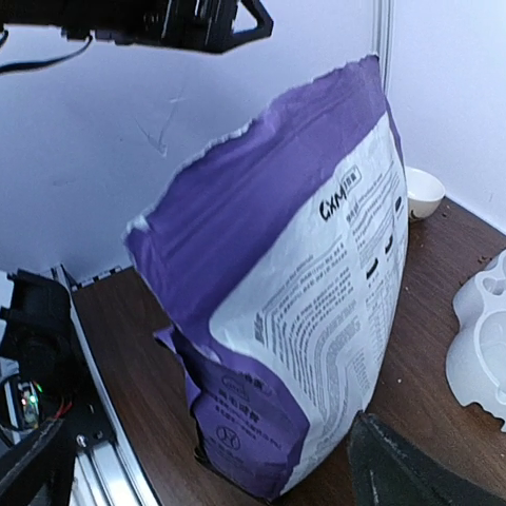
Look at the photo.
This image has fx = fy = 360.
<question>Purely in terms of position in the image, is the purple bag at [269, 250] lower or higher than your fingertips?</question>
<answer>higher</answer>
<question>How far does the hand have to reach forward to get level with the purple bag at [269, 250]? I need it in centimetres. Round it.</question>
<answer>about 7 centimetres</answer>
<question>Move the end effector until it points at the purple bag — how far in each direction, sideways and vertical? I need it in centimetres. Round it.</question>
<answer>right by 2 centimetres, then up by 3 centimetres</answer>
